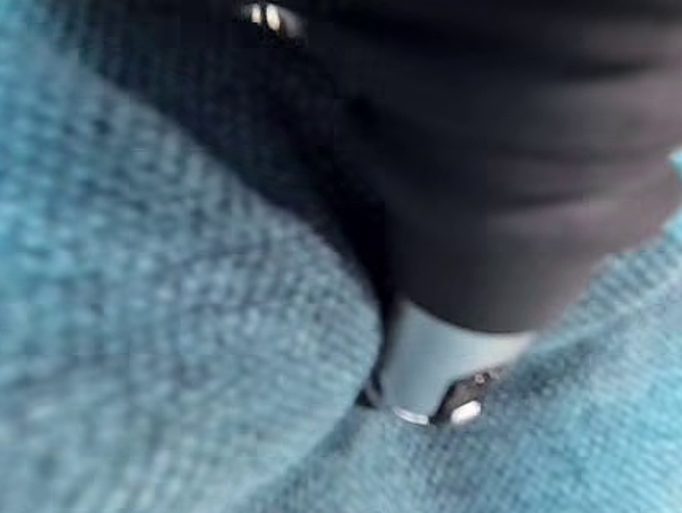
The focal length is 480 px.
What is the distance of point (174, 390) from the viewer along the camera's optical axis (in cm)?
6.1

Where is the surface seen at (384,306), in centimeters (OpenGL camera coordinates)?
(0.8, -0.9, -8.9)

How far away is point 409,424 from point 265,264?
2.02 inches

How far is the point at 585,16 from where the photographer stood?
1.84 inches

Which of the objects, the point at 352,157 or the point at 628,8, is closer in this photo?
the point at 628,8

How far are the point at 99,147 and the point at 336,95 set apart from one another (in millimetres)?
37

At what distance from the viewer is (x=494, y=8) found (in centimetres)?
4.8

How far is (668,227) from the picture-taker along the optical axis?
9.3 centimetres

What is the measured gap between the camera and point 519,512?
104mm

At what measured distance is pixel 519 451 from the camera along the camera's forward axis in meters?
0.103

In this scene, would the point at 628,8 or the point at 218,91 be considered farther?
the point at 218,91

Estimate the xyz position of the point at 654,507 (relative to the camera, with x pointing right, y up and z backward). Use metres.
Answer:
(0.064, -0.052, -0.108)

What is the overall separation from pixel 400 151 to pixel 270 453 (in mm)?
50

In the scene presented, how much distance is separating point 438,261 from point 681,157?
0.060 metres

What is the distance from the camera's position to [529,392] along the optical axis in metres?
0.102

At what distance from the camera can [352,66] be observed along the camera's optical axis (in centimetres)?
6.1

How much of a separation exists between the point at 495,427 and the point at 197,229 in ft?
0.244

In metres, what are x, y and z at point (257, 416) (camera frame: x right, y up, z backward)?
(-0.013, -0.024, -0.072)

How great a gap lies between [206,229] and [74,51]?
0.099 feet

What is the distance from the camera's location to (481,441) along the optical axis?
10.3 centimetres
